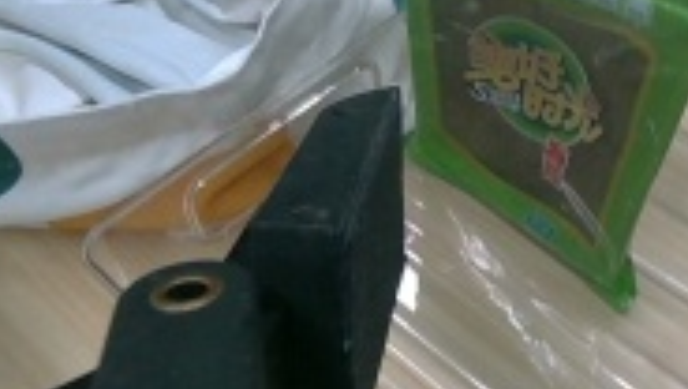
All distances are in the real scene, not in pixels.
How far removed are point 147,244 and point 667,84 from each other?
0.705 feet

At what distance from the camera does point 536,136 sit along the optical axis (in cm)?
27.5

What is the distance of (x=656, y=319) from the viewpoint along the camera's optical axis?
0.297 m

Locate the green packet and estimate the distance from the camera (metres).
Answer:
[562, 84], 0.248 metres

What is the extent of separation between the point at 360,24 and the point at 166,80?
10.9 cm

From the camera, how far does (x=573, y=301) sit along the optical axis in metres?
0.306

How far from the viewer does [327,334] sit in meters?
0.075

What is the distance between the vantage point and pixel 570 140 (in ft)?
0.861

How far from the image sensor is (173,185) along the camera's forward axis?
0.997ft

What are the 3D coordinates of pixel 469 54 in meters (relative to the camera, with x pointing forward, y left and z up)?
(0.272, -0.043, 0.048)

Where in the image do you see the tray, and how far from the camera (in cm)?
[536, 383], 28.9 cm

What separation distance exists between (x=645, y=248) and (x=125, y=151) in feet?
0.643

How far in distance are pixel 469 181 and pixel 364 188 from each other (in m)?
0.250

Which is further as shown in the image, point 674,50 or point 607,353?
point 607,353

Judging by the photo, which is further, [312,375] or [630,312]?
[630,312]

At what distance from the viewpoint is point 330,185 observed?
0.263ft

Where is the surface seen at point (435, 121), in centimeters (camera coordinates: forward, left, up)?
(31.7, -3.6, 2.9)

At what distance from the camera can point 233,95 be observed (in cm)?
26.2
